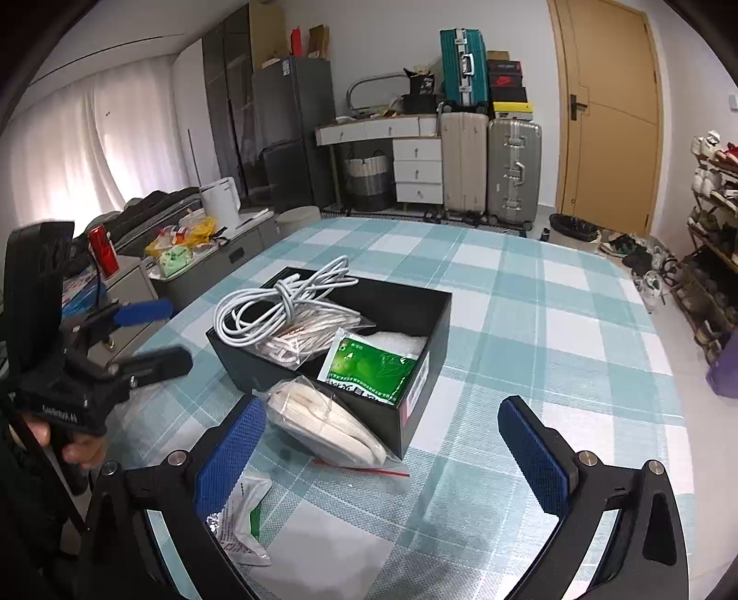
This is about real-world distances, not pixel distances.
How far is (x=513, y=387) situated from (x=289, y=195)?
98.65 inches

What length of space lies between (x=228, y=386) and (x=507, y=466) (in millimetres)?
266

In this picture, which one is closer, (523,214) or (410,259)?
(410,259)

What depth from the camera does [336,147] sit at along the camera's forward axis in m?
2.010

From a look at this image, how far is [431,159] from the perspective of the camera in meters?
1.658

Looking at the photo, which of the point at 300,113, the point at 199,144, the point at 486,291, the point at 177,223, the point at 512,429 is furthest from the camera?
the point at 199,144

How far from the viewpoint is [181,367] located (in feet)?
0.420

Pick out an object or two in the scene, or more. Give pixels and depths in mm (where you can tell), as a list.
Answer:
- silver-white sachet (240, 522): 139 mm
- white kettle (222, 199): 920 mm
- black open box (415, 393)
- green packet (369, 365): 214 mm
- teal checked cloth (531, 323): 296 mm
- red can (103, 252)

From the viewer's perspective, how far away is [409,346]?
25.0 cm

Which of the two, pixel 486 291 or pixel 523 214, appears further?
pixel 523 214

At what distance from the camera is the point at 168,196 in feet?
4.895

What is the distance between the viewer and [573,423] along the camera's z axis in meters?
0.190

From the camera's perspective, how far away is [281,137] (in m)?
1.950

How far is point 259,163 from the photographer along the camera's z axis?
2.223 meters

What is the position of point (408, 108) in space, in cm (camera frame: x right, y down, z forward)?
(17.3, -143.5, 153.0)

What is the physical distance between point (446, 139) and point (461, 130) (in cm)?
11.8

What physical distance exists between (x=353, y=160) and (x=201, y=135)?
6.738 feet

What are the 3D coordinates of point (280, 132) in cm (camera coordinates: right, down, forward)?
(-88.0, -160.0, 192.0)
